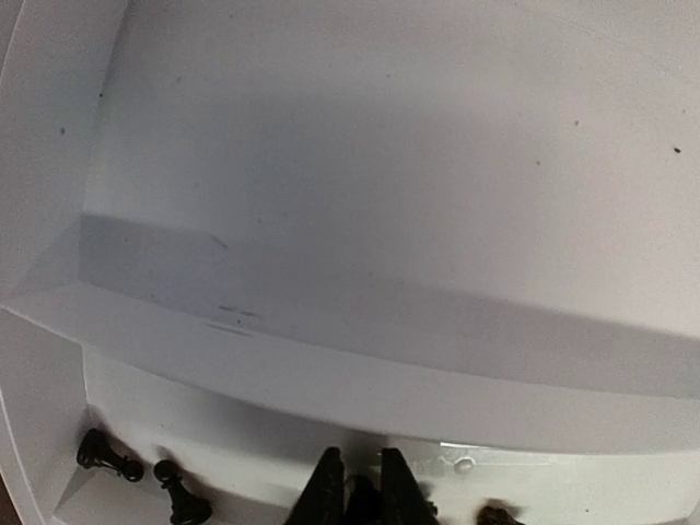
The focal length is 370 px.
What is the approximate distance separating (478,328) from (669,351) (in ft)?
0.22

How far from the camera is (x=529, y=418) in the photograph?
0.234 ft

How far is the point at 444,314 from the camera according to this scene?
3.47 inches

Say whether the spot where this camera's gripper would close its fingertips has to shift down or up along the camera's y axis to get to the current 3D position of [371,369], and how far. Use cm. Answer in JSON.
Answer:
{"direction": "up", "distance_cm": 3.0}

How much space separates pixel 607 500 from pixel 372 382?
0.11 metres

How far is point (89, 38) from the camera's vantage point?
0.07 meters

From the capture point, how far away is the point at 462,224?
8.4 centimetres

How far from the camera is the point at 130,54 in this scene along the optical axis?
82 mm

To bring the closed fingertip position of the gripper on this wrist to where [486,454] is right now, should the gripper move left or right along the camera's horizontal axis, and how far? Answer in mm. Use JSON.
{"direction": "right", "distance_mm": 36}

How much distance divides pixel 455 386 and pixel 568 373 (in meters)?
0.04

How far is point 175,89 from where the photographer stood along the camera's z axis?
83mm

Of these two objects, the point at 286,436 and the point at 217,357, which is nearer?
the point at 217,357

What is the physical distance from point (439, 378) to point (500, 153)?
5.6cm

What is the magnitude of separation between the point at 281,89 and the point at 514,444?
94 millimetres

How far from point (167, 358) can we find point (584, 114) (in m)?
0.11

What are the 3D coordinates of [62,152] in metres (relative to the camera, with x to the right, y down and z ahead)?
(-0.084, -0.034, 0.077)

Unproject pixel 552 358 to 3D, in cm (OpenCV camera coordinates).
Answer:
(5.2, 2.3, 8.8)

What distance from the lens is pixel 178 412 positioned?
99 millimetres

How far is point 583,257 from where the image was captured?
8.3 centimetres

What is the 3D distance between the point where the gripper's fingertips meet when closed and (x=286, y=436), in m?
0.02

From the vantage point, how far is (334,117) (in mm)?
82

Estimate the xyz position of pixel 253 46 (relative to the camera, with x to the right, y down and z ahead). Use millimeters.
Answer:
(-27, -58, 80)

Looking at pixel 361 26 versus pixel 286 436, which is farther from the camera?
pixel 286 436

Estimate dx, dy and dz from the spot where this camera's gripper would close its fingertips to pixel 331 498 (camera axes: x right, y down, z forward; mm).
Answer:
(-7, -6, -25)
